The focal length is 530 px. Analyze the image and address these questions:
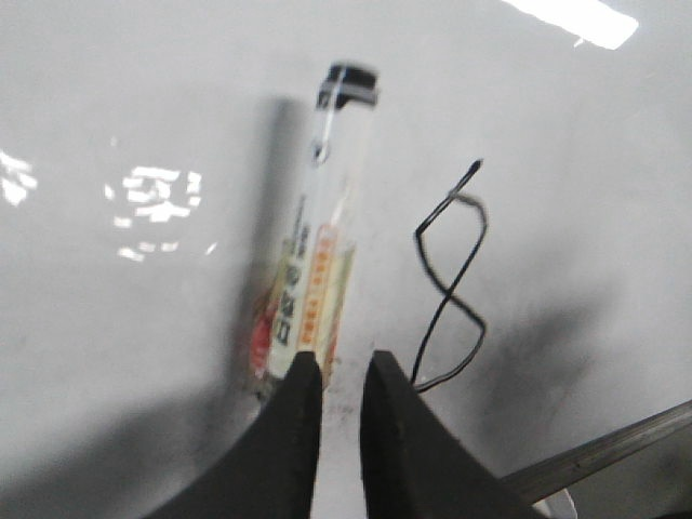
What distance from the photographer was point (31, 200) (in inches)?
4.72

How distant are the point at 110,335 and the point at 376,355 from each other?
0.235 feet

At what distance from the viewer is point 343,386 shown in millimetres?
191

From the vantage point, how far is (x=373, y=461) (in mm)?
103

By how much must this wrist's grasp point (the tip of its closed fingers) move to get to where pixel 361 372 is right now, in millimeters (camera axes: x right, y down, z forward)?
(6, 16, 78)

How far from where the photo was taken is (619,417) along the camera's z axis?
34.5cm

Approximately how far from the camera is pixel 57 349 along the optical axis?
13.1 cm

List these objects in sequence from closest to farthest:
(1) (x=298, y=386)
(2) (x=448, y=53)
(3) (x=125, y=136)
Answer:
(1) (x=298, y=386)
(3) (x=125, y=136)
(2) (x=448, y=53)

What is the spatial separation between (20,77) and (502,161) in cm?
16.5

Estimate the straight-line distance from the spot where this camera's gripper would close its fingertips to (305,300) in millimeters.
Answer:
32

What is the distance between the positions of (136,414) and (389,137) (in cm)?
11.2

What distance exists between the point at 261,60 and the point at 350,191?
4.2cm

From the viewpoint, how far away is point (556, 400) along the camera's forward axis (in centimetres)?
28.7

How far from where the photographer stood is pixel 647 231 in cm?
30.7

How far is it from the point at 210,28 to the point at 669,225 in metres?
0.30

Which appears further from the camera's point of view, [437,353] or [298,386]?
[437,353]

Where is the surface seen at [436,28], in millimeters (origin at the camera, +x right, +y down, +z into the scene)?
(29, -68, 175)

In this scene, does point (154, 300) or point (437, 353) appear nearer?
point (154, 300)

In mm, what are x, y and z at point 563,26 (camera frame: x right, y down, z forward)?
(86, -84, 214)

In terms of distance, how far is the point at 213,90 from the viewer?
0.14m

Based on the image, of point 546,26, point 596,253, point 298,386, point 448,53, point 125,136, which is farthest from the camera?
point 596,253

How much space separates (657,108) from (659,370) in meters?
0.19

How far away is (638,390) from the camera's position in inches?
13.95

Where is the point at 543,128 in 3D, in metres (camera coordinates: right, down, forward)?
(0.082, -0.046, 0.224)

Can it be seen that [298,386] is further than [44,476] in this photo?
No

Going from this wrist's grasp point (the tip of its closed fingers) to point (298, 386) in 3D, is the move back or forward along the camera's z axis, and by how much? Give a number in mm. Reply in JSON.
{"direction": "back", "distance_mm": 22}

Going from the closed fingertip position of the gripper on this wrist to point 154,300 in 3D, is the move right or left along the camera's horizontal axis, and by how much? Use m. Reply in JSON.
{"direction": "left", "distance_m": 0.050}
